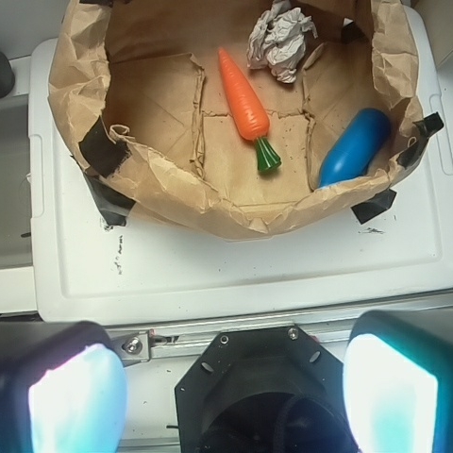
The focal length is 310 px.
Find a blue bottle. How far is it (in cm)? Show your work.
Location: (347, 159)
Edges: (337, 140), (368, 162)
Span in the image = √((368 − 337)² + (162 − 140)²) = 38 px
Actual span ≈ 3.2 cm
Distance from the camera = focal length × actual span / span in the image = 310 × 3.2 / 38 = 26.1 cm
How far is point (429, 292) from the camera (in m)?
0.283
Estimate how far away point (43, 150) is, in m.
0.298
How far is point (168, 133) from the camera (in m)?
0.296
